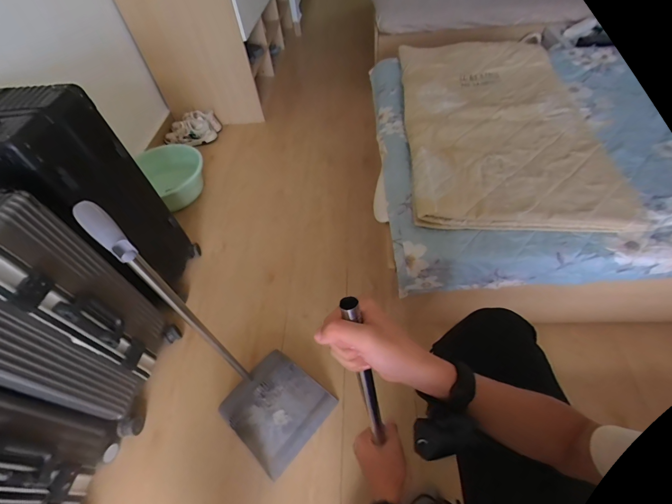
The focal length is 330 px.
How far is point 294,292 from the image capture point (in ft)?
3.873

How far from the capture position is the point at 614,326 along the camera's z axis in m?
0.977

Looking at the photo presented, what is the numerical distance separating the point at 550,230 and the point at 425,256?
1.020 feet

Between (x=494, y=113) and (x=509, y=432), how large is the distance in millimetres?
1012

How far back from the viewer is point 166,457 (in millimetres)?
873

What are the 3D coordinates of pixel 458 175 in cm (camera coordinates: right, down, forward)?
(32.5, -20.1, 87.5)

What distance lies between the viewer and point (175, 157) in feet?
5.123

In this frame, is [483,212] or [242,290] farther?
[242,290]

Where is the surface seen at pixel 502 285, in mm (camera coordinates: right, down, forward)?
(421, 85, 839)

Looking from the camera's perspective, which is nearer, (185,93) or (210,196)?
(210,196)

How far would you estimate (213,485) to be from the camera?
83.2cm

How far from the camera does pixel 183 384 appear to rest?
3.133 feet

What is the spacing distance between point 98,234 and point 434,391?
42.0 cm

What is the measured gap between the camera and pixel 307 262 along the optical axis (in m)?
1.276

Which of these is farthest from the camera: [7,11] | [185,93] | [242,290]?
[185,93]

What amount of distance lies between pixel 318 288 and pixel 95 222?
85.0 cm

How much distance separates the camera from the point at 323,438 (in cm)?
89.5

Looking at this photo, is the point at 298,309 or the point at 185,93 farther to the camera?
the point at 185,93

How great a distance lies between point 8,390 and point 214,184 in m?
1.218

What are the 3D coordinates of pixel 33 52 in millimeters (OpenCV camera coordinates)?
(-1335, -881, 1462)

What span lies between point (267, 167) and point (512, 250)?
131.2 cm

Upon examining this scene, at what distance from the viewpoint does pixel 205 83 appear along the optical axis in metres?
1.825

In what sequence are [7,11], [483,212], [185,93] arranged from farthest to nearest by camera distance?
[185,93], [7,11], [483,212]
